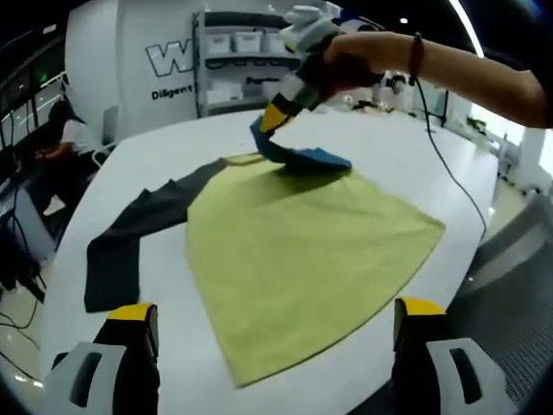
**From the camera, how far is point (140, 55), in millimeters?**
It's about 1546 millimeters away.

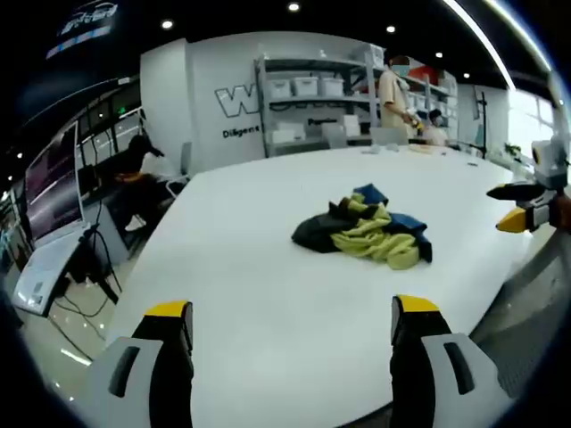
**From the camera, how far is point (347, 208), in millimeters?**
It's about 322 millimeters away.

